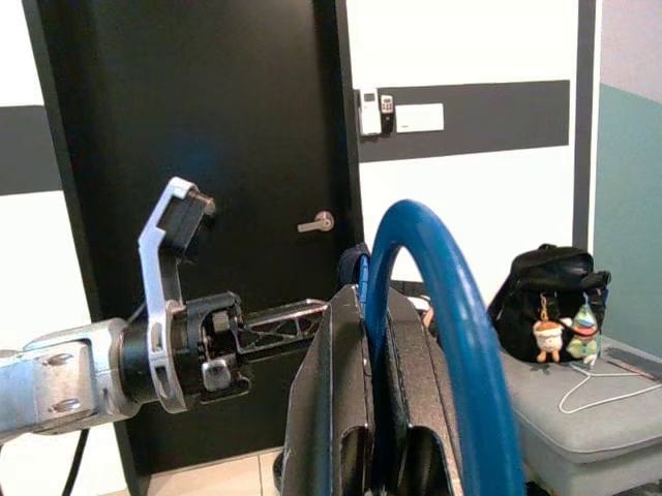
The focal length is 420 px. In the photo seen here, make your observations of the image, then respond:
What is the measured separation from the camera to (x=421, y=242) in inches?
2.32

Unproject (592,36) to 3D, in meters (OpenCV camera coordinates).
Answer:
(0.818, -0.621, 1.290)

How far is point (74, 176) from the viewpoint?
1.078m

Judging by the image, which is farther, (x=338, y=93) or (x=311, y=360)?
(x=338, y=93)

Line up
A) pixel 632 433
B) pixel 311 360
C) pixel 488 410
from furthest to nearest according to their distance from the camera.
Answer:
pixel 632 433 → pixel 311 360 → pixel 488 410

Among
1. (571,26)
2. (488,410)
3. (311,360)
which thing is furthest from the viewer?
(571,26)

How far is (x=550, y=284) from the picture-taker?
110.5 cm

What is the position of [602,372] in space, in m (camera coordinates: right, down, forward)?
(0.712, 0.353, 1.072)

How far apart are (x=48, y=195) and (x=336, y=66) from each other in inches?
33.97

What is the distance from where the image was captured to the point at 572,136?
132.9 centimetres

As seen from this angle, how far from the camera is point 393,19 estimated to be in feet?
3.944

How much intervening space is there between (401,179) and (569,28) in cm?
70.2

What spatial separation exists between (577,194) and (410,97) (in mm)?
638

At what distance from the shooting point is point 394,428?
67 mm

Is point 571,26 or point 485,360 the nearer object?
point 485,360

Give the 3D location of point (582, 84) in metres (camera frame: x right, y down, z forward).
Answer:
(0.799, -0.480, 1.305)

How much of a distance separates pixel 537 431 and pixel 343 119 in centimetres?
94.6

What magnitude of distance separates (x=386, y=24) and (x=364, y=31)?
68 mm

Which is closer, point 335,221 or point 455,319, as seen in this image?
point 455,319

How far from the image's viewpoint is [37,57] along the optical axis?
997 mm

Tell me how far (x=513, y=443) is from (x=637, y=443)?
1153 mm

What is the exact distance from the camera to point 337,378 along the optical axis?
7.1cm

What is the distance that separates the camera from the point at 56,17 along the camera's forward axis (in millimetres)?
1047
